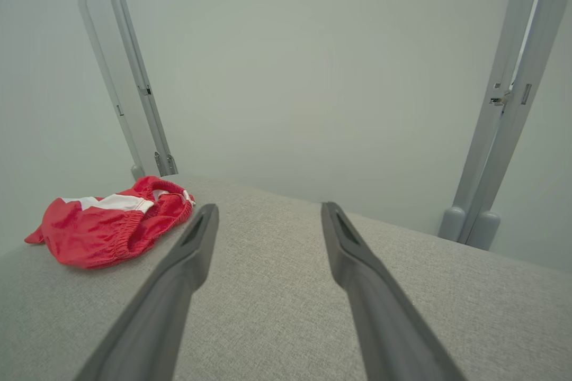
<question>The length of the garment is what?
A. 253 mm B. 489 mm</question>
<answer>A. 253 mm</answer>
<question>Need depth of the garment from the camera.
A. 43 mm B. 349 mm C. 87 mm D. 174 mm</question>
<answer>B. 349 mm</answer>
